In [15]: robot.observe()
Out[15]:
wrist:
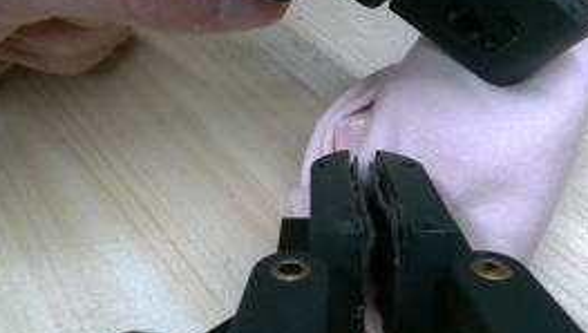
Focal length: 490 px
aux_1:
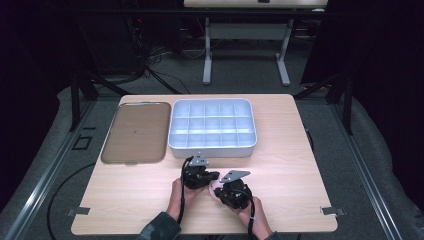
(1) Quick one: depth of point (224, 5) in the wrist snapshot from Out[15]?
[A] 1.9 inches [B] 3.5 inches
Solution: B
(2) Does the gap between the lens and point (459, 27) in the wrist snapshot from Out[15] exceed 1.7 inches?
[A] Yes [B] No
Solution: A
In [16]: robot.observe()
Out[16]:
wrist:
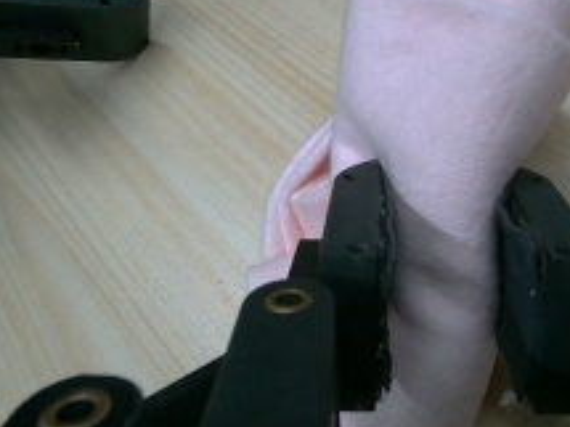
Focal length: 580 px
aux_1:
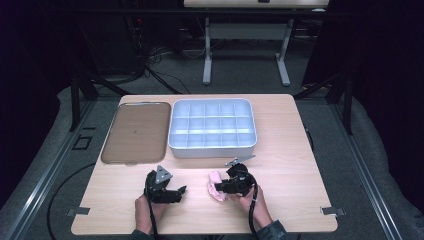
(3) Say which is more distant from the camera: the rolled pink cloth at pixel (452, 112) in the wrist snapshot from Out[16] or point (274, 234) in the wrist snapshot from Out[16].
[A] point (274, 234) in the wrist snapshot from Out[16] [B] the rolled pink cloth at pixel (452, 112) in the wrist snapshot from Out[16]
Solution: A
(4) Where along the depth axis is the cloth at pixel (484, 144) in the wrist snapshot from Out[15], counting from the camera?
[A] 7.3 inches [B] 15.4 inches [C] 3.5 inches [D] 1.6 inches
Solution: C
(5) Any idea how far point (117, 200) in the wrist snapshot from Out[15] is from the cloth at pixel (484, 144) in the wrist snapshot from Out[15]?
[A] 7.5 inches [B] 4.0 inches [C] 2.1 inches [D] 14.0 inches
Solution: B
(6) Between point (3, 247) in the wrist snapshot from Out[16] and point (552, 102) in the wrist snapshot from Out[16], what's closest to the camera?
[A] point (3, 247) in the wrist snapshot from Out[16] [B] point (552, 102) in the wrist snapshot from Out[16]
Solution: B
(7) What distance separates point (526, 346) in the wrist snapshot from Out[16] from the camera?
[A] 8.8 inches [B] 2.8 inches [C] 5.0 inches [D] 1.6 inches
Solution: B
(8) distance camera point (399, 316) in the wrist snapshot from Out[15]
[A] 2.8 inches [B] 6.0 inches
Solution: A
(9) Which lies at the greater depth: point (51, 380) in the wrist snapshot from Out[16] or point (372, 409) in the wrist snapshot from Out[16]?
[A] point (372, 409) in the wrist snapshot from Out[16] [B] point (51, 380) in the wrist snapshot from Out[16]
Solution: B
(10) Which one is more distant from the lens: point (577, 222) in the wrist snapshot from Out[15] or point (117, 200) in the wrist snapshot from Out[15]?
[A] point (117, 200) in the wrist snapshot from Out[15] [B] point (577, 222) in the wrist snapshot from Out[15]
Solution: A
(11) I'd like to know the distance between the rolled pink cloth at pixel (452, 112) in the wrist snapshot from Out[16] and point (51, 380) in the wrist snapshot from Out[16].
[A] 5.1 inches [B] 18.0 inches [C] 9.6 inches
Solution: A
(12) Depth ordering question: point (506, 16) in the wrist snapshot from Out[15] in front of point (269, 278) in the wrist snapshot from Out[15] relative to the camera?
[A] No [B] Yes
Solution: A
